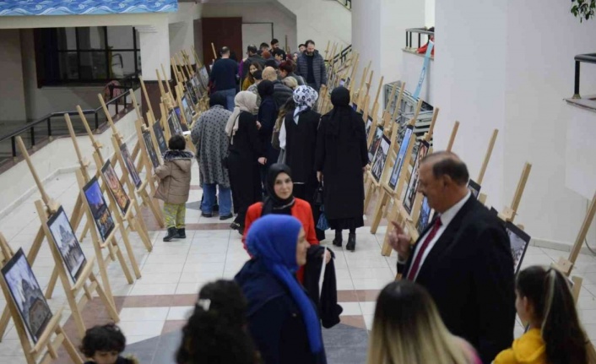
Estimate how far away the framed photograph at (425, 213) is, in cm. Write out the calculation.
Edge pixels: (426, 198), (418, 232)
Actual span ≈ 32.1 cm
Span in pixels = √((426 − 418)² + (232 − 198)²) = 35 px
Focal length ≈ 930 px
Distance from the camera = focal length × actual span ÷ span in pixels = 930 × 32.1 ÷ 35 = 852.9 cm
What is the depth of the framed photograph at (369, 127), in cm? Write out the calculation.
Edge pixels: (371, 116), (366, 138)
Actual span ≈ 32.1 cm
Span in pixels = √((371 − 366)² + (138 − 116)²) = 23 px
Distance from the camera = focal length × actual span ÷ span in pixels = 930 × 32.1 ÷ 23 = 1298.0 cm
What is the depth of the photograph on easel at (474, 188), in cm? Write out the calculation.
Edge pixels: (469, 179), (478, 198)
Actual span ≈ 16.5 cm
Span in pixels = √((478 − 469)² + (198 − 179)²) = 21 px
Distance from the camera = focal length × actual span ÷ span in pixels = 930 × 16.5 ÷ 21 = 730.7 cm
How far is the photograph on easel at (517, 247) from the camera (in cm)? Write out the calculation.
Edge pixels: (507, 221), (517, 272)
Actual span ≈ 34.0 cm
Span in pixels = √((517 − 507)² + (272 − 221)²) = 52 px
Distance from the camera = focal length × actual span ÷ span in pixels = 930 × 34.0 ÷ 52 = 608.1 cm
